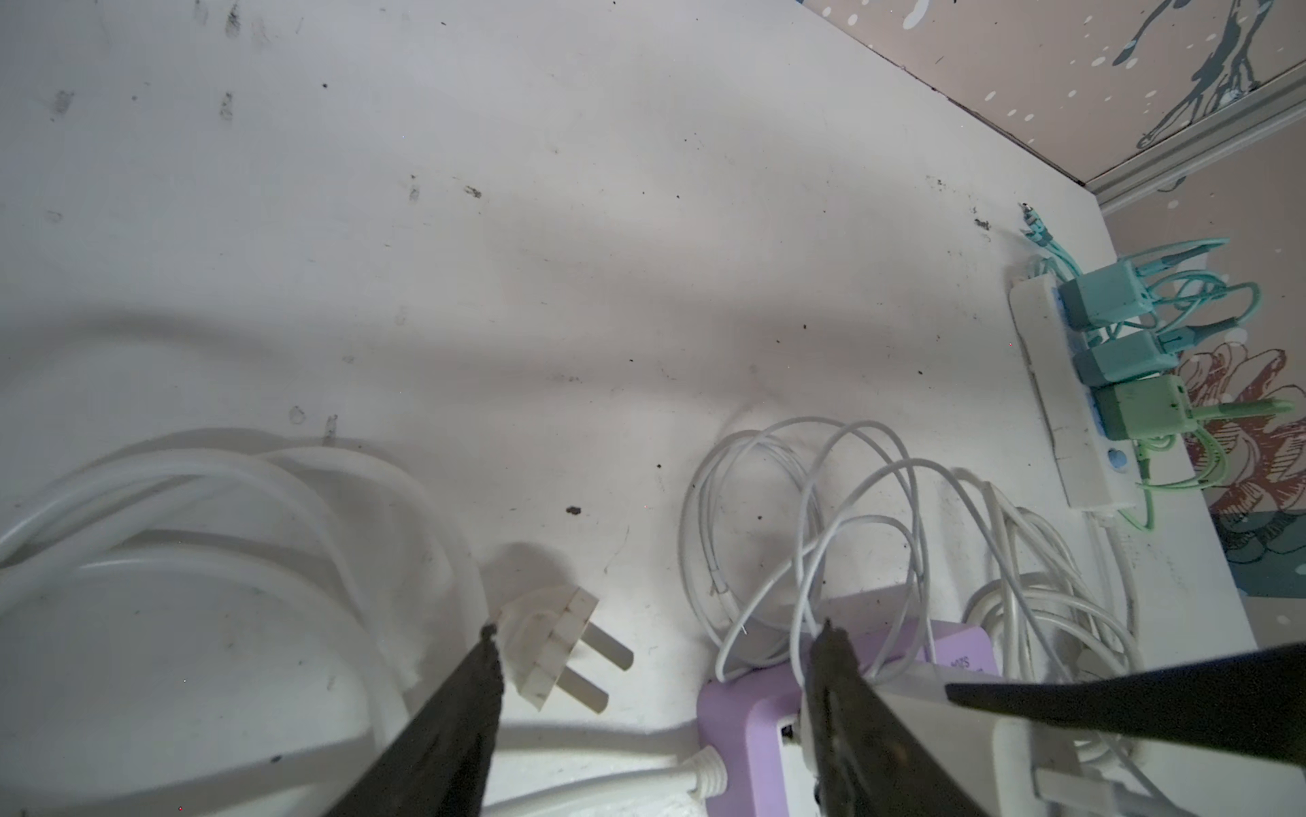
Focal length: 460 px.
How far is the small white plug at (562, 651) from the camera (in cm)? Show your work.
True size ≈ 4.9 cm
Endpoints: (525, 594), (601, 712)
Size in pixels = sqrt((601 - 525)^2 + (712 - 594)^2) = 140 px
Distance = focal length * true size / size in pixels = 460 * 4.9 / 140 = 16.1 cm
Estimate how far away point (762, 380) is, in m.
0.250
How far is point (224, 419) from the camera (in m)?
0.141
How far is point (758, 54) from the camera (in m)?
0.334
